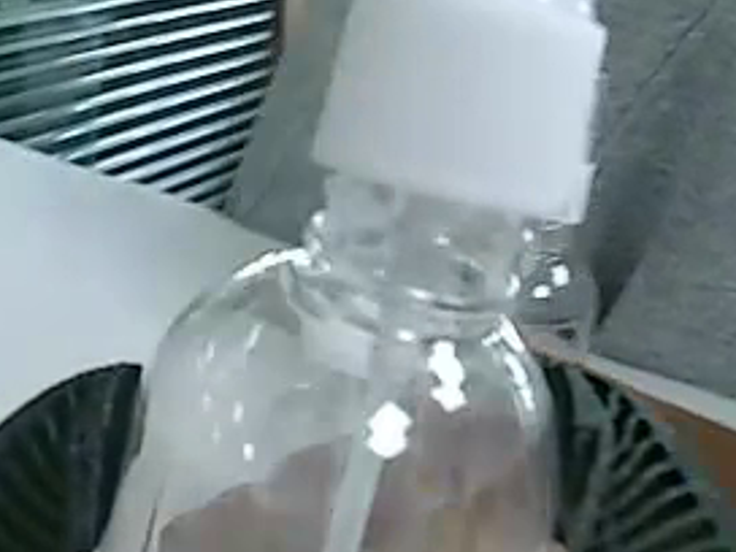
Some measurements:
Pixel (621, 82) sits 51 cm from the camera.
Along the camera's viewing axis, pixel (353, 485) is 11 cm out.
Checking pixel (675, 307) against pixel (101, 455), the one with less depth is pixel (101, 455).
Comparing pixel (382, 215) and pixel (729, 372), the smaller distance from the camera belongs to pixel (382, 215).
